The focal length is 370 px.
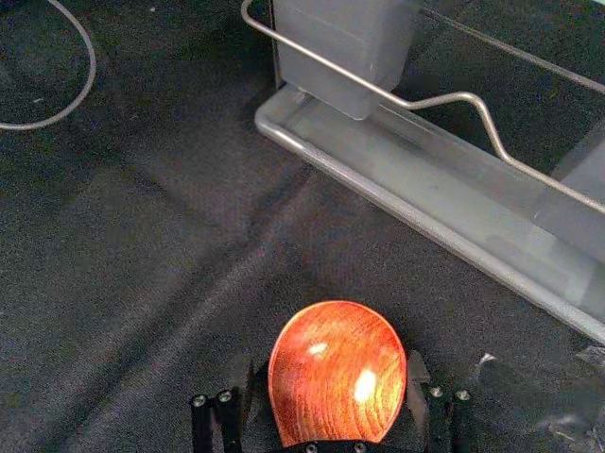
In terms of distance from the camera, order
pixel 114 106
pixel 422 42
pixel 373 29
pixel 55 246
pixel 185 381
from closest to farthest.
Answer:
pixel 373 29
pixel 185 381
pixel 55 246
pixel 114 106
pixel 422 42

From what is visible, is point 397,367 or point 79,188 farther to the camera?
point 79,188

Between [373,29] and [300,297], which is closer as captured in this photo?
[373,29]

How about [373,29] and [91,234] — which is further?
[91,234]

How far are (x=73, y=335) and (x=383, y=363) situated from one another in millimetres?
165

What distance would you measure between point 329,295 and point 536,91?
21.7 cm

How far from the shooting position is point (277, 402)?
169mm

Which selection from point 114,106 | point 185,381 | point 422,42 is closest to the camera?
point 185,381

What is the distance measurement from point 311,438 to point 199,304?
0.298 ft

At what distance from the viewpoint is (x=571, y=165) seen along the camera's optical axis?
15.2 cm

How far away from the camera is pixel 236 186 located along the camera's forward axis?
0.238 meters

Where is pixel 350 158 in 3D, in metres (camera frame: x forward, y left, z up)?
(0.234, -0.031, 0.044)

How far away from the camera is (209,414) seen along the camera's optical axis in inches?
4.92

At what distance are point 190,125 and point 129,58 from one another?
3.44 inches

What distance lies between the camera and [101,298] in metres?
0.210

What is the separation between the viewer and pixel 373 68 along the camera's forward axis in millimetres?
173

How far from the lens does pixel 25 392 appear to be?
189 mm

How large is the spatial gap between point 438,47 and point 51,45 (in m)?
0.304

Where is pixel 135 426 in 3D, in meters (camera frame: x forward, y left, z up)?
(0.183, 0.082, -0.099)

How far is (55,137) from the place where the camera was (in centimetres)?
25.4

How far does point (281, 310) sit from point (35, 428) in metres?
0.134

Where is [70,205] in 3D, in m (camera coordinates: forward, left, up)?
(0.234, 0.146, 0.014)

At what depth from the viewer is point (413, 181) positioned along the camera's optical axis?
0.228 meters
